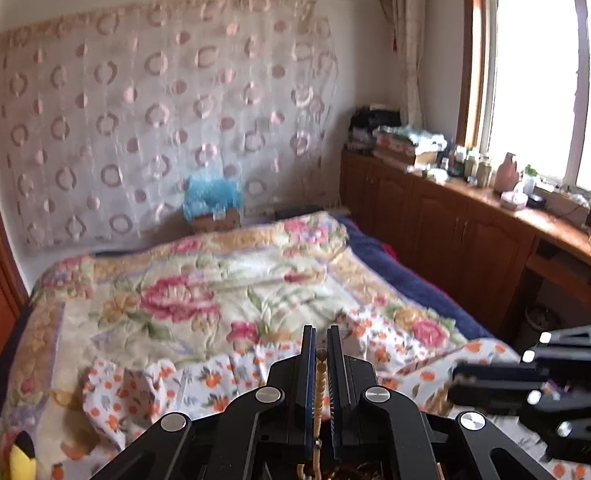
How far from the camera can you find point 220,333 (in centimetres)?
82.7

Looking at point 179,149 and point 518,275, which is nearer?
point 518,275

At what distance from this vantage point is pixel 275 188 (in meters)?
2.106

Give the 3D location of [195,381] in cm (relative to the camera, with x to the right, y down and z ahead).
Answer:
(-24.0, 32.6, 63.6)

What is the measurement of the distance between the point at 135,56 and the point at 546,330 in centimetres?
274.4

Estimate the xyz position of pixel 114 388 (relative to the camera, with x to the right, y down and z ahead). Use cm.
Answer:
(-42.3, 32.6, 54.8)

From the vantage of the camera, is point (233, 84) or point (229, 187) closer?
point (233, 84)

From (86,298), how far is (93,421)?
610 mm

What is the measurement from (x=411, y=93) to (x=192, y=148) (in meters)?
1.497

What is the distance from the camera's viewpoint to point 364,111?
1983 millimetres

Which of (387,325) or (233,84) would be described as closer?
(387,325)

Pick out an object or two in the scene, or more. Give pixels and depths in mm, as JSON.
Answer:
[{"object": "floral quilt", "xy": [203, 289], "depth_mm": 1027}, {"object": "wooden cabinet", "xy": [471, 230], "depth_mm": 1315}]

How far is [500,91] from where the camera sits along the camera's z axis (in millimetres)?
1455

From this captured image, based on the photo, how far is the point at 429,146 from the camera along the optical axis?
5.293 ft

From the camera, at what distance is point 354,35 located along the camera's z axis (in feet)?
6.047

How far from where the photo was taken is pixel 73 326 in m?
0.767

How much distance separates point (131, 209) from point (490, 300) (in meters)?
2.133

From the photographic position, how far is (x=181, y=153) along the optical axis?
178.9 cm
